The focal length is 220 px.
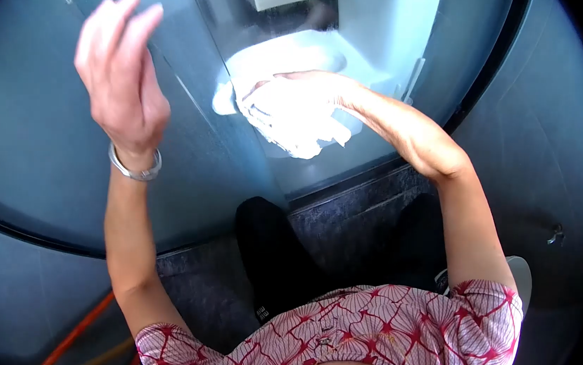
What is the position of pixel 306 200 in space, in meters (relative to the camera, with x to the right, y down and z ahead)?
(0.055, 0.066, 0.811)

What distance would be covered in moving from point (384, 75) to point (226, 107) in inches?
26.10

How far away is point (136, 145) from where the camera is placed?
0.14m

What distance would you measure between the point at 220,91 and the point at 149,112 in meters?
0.13

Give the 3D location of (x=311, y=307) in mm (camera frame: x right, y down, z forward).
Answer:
(31, 173, 265)

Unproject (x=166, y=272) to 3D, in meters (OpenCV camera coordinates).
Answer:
(-0.542, 0.398, 0.773)

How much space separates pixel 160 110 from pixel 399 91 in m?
0.90

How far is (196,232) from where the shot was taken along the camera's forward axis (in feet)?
2.39

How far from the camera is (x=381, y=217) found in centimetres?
78.9

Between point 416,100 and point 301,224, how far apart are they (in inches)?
28.75

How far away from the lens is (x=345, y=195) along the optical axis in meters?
0.82

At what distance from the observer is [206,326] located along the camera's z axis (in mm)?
671

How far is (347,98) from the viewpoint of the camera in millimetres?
241

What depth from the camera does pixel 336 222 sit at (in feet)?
2.67

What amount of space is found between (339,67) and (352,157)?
13.77 inches

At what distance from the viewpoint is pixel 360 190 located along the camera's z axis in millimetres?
834

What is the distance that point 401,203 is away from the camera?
793 millimetres
